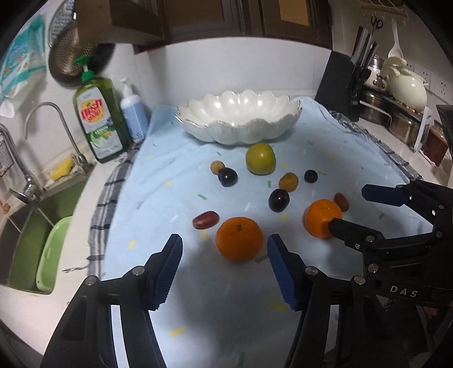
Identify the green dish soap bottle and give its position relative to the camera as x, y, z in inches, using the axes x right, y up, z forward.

(-11.5, 7.4, 11.6)

